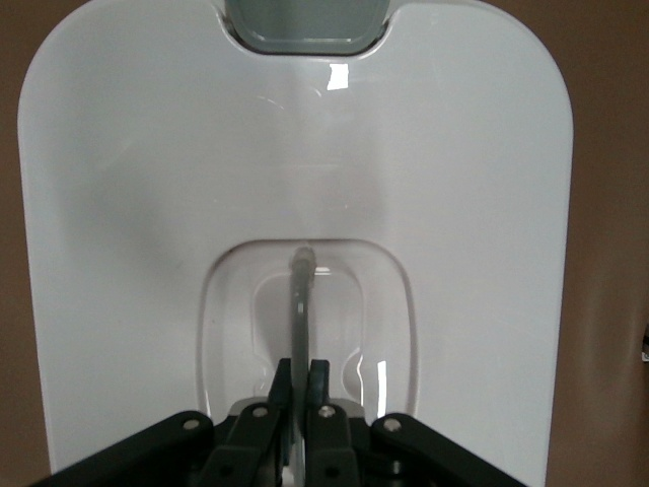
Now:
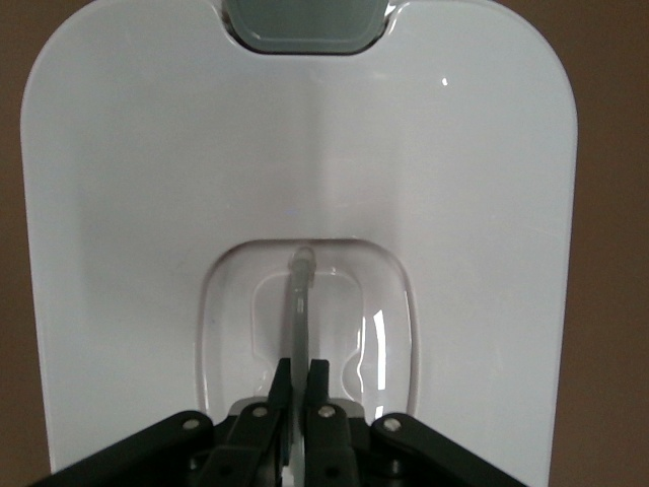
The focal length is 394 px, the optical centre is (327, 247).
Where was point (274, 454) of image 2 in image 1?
on the gripper
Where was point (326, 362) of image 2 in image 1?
on the gripper
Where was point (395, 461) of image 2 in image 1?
on the gripper
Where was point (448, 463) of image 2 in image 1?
on the gripper
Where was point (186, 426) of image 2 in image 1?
on the gripper
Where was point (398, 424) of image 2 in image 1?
on the gripper
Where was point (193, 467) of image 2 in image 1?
on the gripper
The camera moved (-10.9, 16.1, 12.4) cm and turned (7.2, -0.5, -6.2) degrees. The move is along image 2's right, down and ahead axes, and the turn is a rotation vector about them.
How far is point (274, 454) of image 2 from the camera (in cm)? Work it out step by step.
Same point in image 1: it moves with the camera, so can't triangulate
Depth by eye ≈ 11.0 cm
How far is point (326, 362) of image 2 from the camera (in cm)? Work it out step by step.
Same point in image 1: it moves with the camera, so can't triangulate
Depth by eye ≈ 15.8 cm
